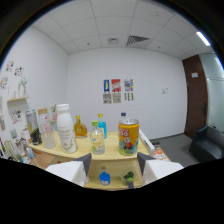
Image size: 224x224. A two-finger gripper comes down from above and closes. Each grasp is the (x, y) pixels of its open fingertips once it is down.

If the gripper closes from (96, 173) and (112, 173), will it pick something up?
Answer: Yes

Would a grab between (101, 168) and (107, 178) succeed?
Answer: Yes

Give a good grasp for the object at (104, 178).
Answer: [[97, 175], [111, 172]]

